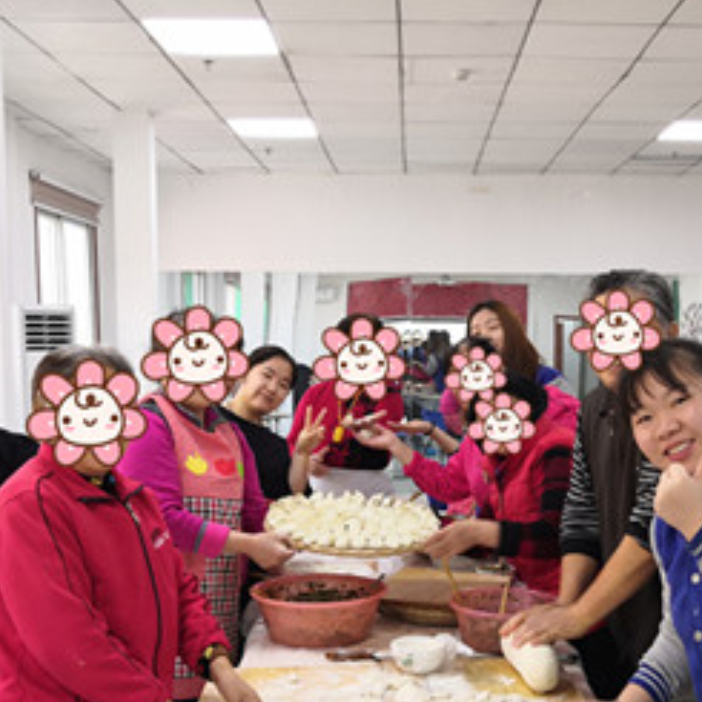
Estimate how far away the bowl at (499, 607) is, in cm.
287.4
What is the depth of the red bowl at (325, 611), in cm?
293.9
